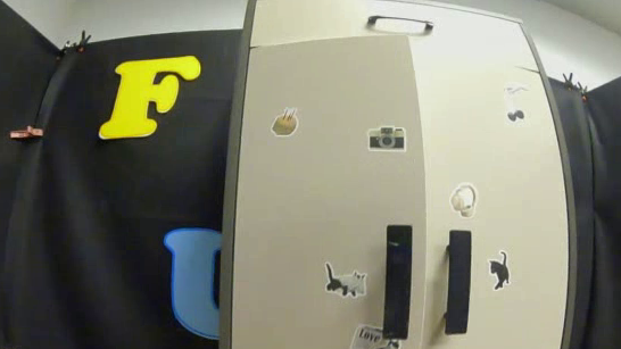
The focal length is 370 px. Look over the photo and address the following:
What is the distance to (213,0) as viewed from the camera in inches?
47.56

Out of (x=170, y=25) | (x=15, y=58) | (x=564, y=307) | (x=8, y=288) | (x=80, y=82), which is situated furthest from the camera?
(x=170, y=25)

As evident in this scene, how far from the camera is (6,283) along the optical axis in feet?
2.207

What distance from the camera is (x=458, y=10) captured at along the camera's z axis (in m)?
0.609

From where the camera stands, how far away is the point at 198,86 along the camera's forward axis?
1005 mm

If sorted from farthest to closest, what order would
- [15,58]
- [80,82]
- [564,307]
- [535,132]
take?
[80,82], [15,58], [535,132], [564,307]

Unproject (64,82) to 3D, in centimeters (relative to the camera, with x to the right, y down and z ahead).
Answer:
(-77.9, -39.3, 96.1)

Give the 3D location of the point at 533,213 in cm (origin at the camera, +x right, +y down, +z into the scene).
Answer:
(32.4, 4.5, 45.4)

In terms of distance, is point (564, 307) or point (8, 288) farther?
point (8, 288)

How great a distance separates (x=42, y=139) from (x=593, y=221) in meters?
1.625

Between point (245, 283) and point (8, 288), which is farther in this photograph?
point (8, 288)

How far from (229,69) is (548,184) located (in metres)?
0.898

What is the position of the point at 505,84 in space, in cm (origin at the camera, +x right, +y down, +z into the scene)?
(32.2, -18.6, 53.1)

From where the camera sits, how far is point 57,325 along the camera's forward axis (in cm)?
70.0

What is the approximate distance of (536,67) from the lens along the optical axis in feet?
1.751

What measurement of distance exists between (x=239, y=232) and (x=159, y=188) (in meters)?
0.525

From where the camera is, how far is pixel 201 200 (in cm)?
88.0

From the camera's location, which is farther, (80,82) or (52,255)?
(80,82)

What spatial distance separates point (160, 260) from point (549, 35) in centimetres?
166.8

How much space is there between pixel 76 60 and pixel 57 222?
64.6 centimetres

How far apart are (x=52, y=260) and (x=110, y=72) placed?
2.214 ft

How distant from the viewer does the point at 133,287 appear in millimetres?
789

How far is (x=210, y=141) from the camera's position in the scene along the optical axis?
942mm
